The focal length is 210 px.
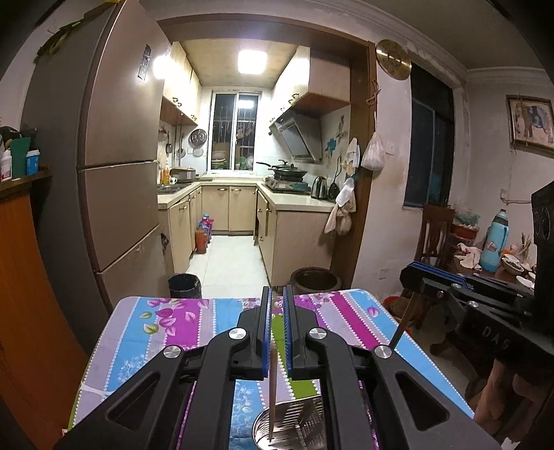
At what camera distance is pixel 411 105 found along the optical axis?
1.23m

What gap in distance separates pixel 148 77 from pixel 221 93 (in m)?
2.68

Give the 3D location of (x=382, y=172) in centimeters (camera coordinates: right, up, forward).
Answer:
(73.3, 43.2, 129.5)

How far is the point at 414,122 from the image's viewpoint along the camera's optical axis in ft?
4.19

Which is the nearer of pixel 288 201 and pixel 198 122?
pixel 288 201

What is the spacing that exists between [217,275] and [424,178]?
216.1cm

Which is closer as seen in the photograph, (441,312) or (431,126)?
(431,126)

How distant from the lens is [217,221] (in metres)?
2.99

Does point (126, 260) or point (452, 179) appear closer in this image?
point (126, 260)

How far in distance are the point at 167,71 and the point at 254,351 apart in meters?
2.02

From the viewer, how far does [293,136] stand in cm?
224.3

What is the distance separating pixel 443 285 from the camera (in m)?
0.11

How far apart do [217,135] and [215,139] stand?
0.07m

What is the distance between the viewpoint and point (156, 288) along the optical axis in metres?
1.00

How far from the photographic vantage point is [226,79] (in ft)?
7.93

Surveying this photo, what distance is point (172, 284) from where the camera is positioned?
1427mm

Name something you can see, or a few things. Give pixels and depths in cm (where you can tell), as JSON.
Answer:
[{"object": "striped tablecloth", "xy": [166, 332], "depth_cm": 41.1}, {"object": "steel utensil holder", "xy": [294, 421]}, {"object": "pale chopstick", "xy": [273, 391]}]

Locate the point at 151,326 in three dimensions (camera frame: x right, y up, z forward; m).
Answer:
(-0.300, -0.219, 0.417)
